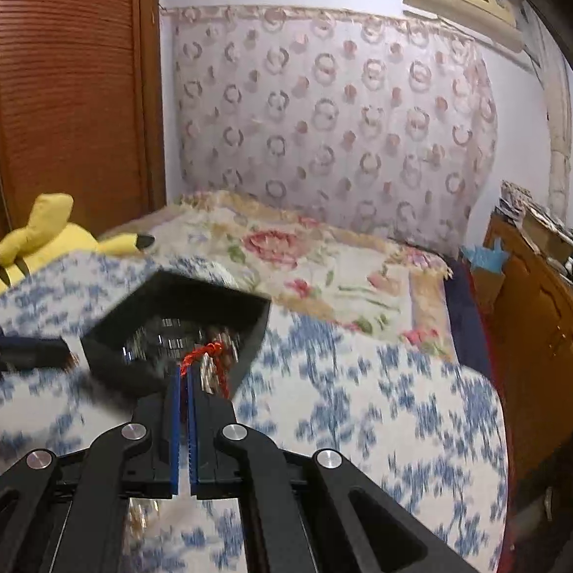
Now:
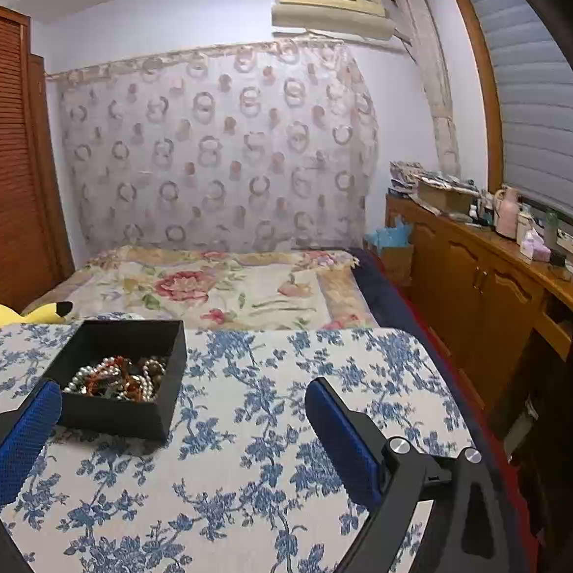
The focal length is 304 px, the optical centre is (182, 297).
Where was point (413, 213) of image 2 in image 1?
[514, 241]
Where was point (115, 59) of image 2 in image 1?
[236, 3]
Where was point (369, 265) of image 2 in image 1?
[460, 280]
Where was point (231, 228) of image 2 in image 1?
[333, 198]
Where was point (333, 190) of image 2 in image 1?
[441, 190]
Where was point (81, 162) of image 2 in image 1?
[189, 98]
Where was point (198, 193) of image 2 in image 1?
[306, 154]
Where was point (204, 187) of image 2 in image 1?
[313, 149]
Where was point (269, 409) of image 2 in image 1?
[336, 432]
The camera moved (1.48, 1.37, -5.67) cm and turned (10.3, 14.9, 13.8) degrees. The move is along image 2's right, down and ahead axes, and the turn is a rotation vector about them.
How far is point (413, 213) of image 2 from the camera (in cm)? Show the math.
Same point in image 1: (514, 241)
Lens distortion: too large to triangulate
Estimated depth ≈ 140.5 cm
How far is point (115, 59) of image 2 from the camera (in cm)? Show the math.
Same point in image 1: (236, 3)
Lens distortion: too large to triangulate
Estimated depth ≈ 168.4 cm
